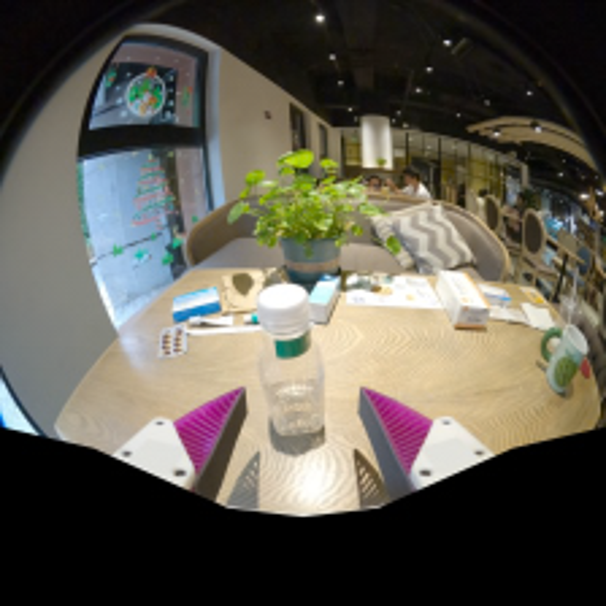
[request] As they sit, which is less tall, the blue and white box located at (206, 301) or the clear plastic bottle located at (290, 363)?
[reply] blue and white box
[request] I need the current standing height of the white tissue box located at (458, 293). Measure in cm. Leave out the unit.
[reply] 5.0
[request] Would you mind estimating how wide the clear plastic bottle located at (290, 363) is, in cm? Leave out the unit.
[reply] 5.0
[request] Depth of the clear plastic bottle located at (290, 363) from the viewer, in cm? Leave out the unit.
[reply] 18.5
